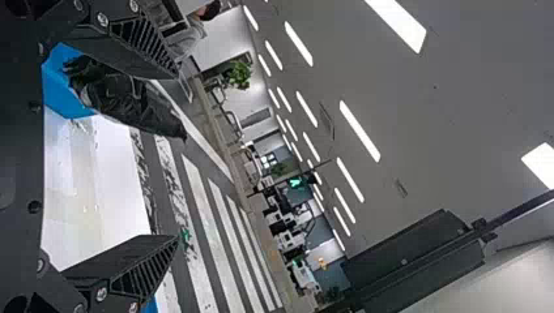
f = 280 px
<question>Give me the direct distance from the point at column 460, row 178 to the point at column 426, row 172.
A: 1.0 m B: 0.4 m C: 0.6 m</question>
<answer>C: 0.6 m</answer>
<question>What distance separates the point at column 508, row 61 from the camera?
A: 1.2 m B: 1.9 m</question>
<answer>B: 1.9 m</answer>
<question>What's the range from the camera to the point at column 460, row 178?
A: 2.9 m B: 4.1 m</question>
<answer>A: 2.9 m</answer>
<question>Depth-wise, the point at column 464, row 204 or the point at column 426, row 172: which comes first?
A: the point at column 426, row 172 B: the point at column 464, row 204</question>
<answer>B: the point at column 464, row 204</answer>
